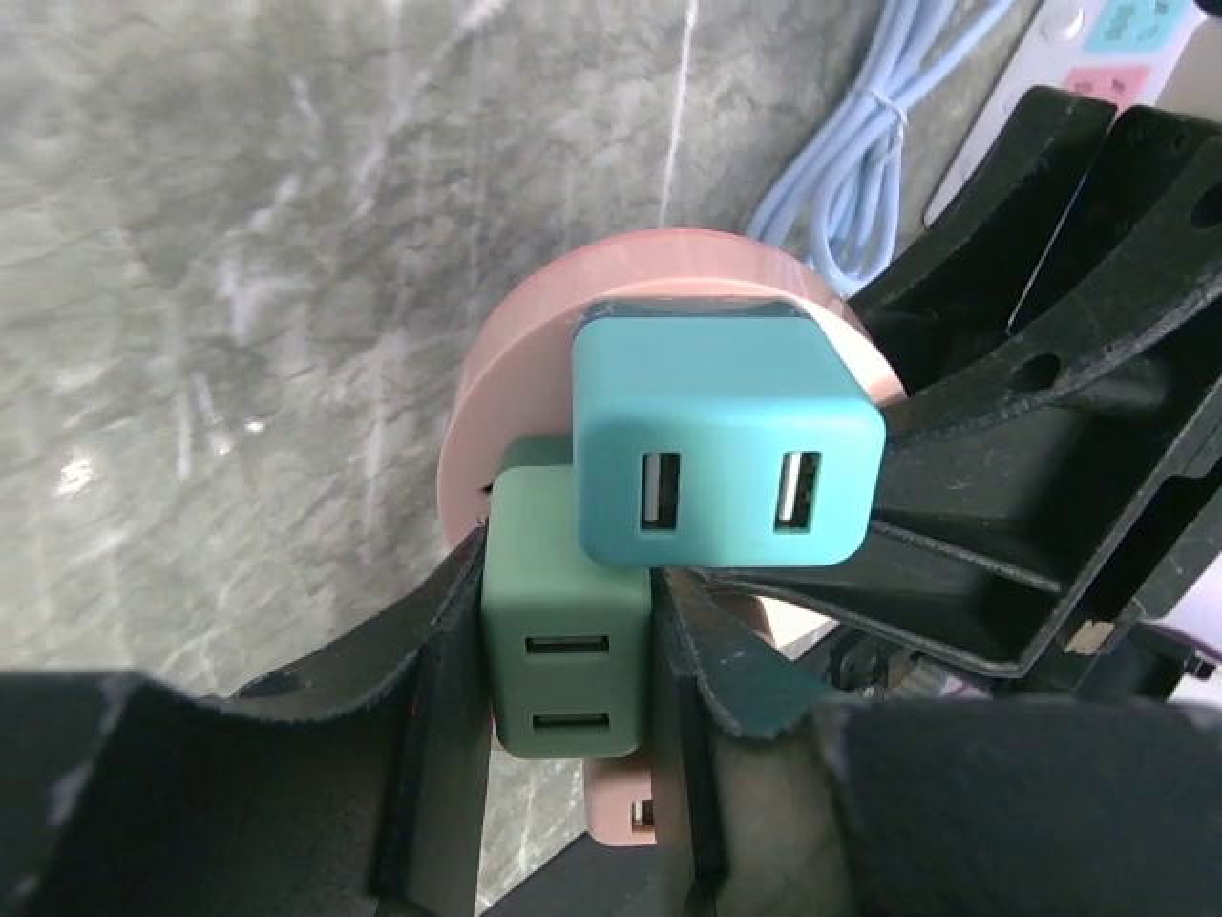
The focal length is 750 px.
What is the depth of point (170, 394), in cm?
19.6
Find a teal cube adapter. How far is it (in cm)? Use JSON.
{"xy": [728, 438], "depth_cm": 9.7}
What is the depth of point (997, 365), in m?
0.130
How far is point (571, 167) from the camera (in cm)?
24.7
